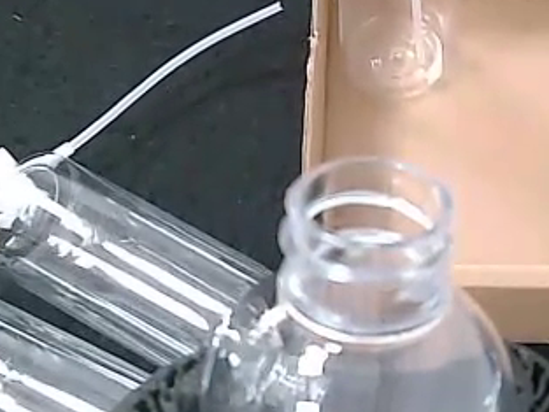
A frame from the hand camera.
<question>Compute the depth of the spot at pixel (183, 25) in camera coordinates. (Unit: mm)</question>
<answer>Roughly 319 mm from the viewpoint.</answer>
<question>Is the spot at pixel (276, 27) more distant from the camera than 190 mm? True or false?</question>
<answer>True.</answer>
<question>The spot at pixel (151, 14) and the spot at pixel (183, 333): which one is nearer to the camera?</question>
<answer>That would be the spot at pixel (183, 333).</answer>
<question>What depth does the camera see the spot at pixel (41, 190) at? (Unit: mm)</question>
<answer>Its depth is about 277 mm.</answer>
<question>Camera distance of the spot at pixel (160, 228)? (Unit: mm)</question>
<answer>It's about 271 mm away.</answer>
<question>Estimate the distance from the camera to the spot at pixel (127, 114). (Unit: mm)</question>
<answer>Roughly 302 mm.</answer>
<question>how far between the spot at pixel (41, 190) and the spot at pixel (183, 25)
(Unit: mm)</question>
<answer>88 mm</answer>
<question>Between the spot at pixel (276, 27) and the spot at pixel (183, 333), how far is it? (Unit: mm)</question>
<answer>130 mm</answer>
